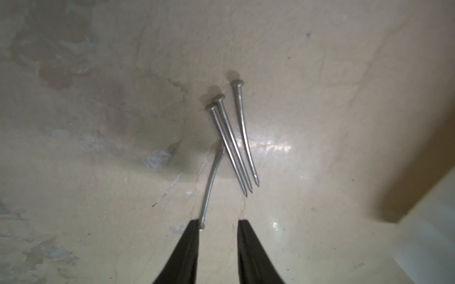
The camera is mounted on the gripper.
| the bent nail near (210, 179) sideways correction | left by 0.008 m |
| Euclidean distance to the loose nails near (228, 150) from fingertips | 0.044 m |
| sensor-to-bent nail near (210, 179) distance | 0.113 m |
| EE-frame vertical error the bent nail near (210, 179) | up by 0.013 m |
